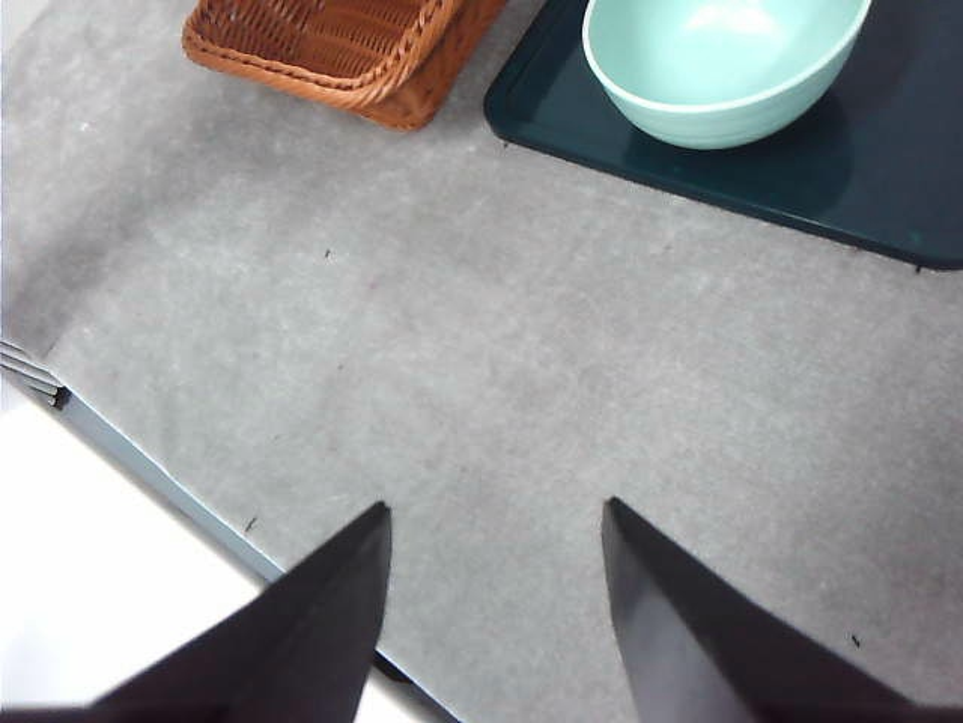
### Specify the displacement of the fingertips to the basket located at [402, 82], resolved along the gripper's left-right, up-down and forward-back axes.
0.047 m left, 0.079 m up and 0.275 m forward

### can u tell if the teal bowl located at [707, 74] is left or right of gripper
Right

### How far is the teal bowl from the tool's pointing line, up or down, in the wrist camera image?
0.082 m up

